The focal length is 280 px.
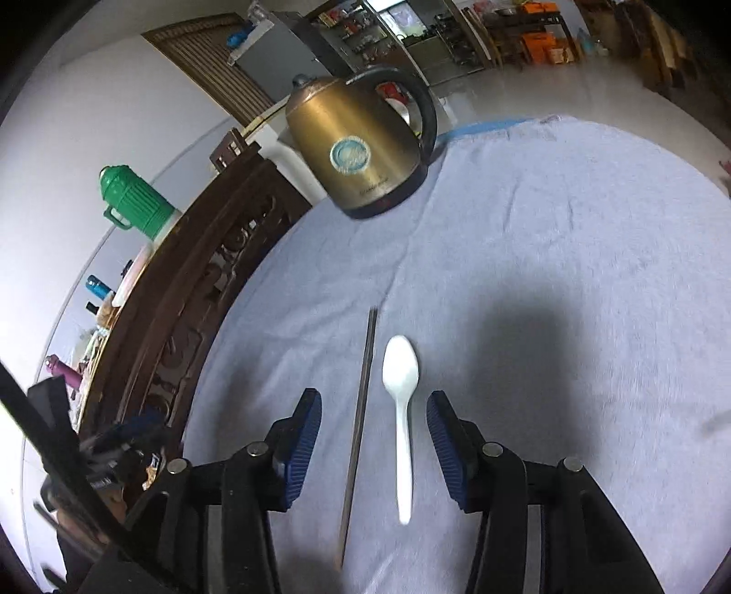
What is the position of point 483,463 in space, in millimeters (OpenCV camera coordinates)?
(34, 42, 72)

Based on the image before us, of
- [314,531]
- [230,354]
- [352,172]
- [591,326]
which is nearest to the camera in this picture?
[591,326]

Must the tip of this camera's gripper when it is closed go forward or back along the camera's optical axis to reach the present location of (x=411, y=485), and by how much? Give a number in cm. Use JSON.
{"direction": "forward", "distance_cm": 4.3}

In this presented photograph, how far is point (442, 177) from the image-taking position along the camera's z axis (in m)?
0.34

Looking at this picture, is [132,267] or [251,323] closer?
[251,323]

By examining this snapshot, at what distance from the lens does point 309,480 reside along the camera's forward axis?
220mm

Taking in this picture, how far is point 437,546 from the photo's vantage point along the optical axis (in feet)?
0.45

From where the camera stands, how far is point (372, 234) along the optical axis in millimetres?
364

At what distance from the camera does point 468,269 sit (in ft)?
0.80

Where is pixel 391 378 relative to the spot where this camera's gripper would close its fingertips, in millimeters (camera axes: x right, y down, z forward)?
(16, 8, 93)

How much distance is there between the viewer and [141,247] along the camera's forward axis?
110.9 centimetres

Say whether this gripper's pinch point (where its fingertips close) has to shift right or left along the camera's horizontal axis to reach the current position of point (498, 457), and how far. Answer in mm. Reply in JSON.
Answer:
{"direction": "right", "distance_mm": 38}

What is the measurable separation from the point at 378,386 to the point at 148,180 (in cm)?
183.7

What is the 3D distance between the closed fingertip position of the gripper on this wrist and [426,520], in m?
0.11

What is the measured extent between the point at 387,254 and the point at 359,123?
17.9 centimetres

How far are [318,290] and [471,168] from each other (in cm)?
26.5

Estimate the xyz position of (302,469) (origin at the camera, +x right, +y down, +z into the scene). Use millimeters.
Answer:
(-23, 50, 84)

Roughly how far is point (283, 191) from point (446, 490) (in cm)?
81.3

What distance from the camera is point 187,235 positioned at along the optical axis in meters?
0.48

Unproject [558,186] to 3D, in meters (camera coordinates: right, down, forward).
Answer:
(0.201, -0.144, 0.223)

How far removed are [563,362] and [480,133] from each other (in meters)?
0.39

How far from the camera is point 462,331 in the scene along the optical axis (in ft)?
0.71

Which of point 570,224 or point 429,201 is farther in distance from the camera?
point 429,201

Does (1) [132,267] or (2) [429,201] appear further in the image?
(1) [132,267]

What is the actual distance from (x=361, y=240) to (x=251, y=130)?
1.35m

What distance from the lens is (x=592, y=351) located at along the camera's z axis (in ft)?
0.48

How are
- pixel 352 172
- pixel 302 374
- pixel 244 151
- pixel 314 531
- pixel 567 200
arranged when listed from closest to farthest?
pixel 314 531 → pixel 567 200 → pixel 302 374 → pixel 352 172 → pixel 244 151
